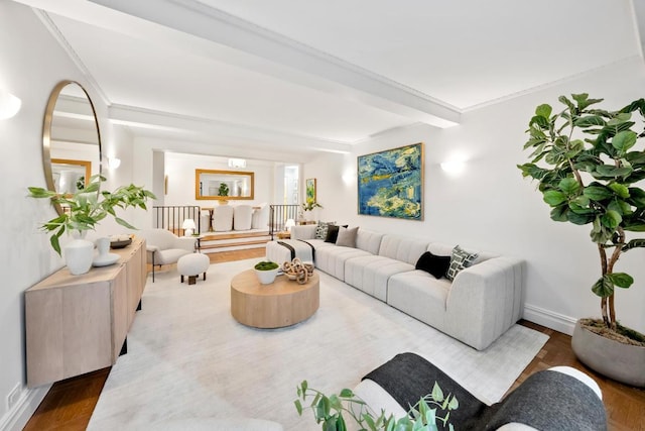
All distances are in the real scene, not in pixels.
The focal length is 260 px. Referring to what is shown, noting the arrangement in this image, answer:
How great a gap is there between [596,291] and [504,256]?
104 centimetres

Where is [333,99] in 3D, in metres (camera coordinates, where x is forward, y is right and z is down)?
(3.43, 0.14, -1.52)

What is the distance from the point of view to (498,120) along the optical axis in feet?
10.6

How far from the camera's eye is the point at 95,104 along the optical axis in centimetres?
309

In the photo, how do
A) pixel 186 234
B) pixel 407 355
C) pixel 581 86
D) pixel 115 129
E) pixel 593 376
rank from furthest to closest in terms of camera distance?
1. pixel 186 234
2. pixel 115 129
3. pixel 581 86
4. pixel 593 376
5. pixel 407 355

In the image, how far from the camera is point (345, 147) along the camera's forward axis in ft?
19.2

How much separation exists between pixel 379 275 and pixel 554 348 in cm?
184

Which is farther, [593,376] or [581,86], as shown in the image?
[581,86]

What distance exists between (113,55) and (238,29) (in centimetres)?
143

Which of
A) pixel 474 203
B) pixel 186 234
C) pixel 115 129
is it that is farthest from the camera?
pixel 186 234

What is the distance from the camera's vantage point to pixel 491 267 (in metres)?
2.60

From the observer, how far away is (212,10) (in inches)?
71.1

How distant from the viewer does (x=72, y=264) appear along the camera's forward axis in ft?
6.35

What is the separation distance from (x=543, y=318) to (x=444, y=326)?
1.24 m

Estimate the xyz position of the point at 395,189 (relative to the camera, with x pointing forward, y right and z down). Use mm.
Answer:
(4695, 1313, -471)

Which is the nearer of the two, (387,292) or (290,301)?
(290,301)

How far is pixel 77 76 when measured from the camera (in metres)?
2.57

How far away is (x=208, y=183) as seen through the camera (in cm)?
949

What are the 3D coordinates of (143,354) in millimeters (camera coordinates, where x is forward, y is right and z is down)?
(2291, -1569, 1220)

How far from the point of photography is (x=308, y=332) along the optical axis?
107 inches

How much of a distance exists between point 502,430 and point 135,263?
3120 millimetres

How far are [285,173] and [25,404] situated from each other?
936 centimetres
